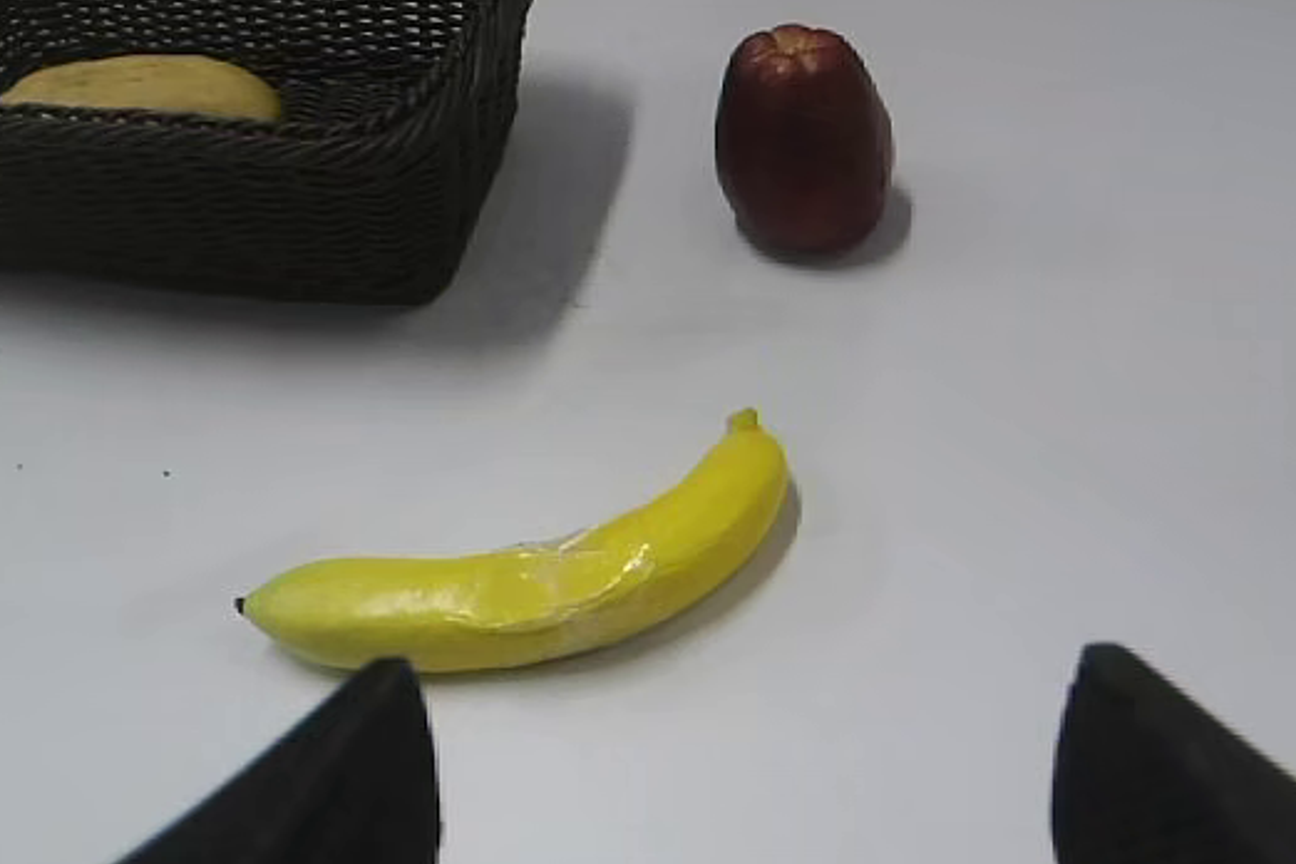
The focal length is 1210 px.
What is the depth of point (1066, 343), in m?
0.45
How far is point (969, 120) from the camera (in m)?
0.55
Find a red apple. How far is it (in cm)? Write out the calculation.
Pixel: (805, 137)
Endpoints: (804, 28), (804, 264)
Apparent size = 264 − 28 = 236 px
Actual size ≈ 8.9 cm
Distance from the camera = focal length × actual size / apparent size = 1210 × 8.9 / 236 = 45.6 cm
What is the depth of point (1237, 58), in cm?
56.1
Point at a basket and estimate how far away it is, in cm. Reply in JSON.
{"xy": [264, 197], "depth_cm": 42.7}
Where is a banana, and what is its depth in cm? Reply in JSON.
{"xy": [537, 572], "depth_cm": 36.5}
